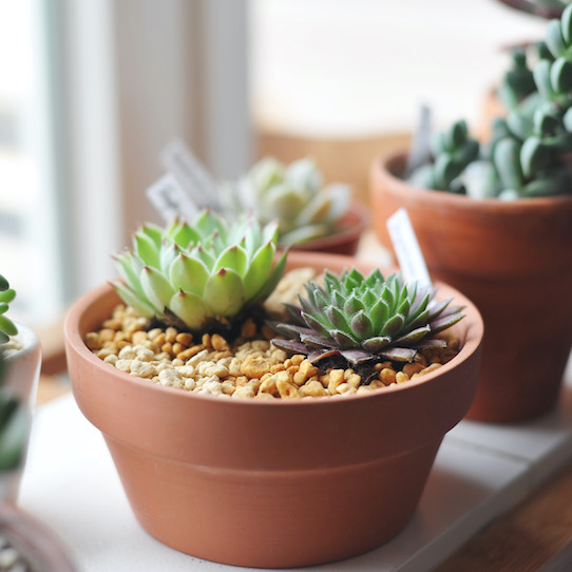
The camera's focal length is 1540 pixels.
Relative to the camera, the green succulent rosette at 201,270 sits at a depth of 0.566 meters.
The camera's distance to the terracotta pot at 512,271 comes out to 0.623 meters.
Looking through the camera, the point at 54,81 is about 0.825 meters away.
